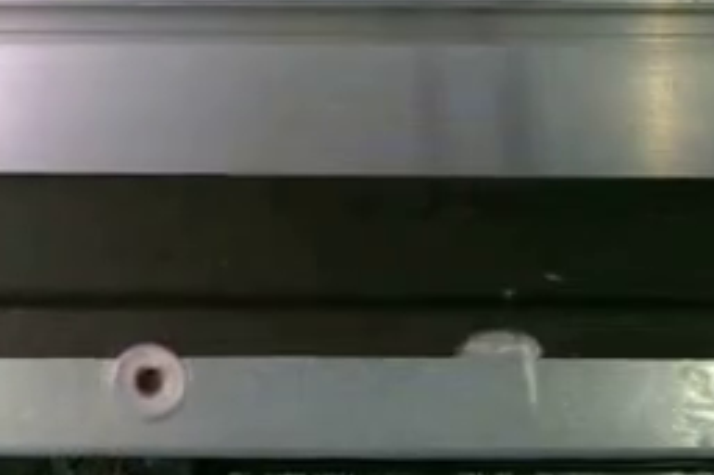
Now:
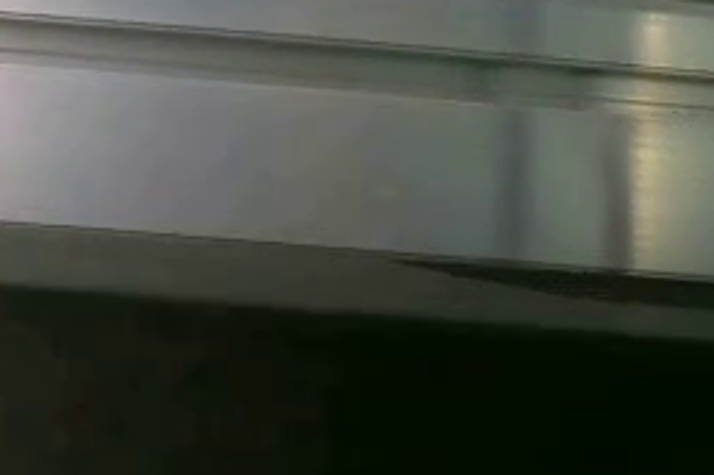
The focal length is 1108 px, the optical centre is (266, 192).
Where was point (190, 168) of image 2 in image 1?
[443, 122]
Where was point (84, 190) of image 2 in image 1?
[354, 148]
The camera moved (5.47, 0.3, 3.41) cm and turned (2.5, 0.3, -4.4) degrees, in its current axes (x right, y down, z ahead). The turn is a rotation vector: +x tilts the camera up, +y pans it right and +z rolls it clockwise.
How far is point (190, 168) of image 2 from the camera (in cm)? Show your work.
Match in image 1: (443, 122)
Lens distortion: small
Corrected for the turn = (443, 122) rotated by (-2.5, -0.3, 4.4) degrees = (440, 184)
Shift in x = 440 - 190 = 250 px
Pixels from centre = 440 - 266 = 174 px
Depth = (focal length * move right - pixels from centre * move ahead) / shift = (1108 * 5.47 - 174 * 3.41) / 250 = (6060.76 - 593.34) / 250 = 5467.42 / 250 = 21.9 cm
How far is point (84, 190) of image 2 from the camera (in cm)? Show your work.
Match in image 1: (354, 148)
Lens distortion: small
Corrected for the turn = (354, 148) rotated by (-2.5, -0.3, 4.4) degrees = (349, 203)
Shift in x = 349 - 84 = 265 px
Pixels from centre = 349 - 266 = 83 px
Depth = (focal length * move right - pixels from centre * move ahead) / shift = (1108 * 5.47 - 83 * 3.41) / 265 = (6060.76 - 283.03) / 265 = 5777.73 / 265 = 21.8 cm
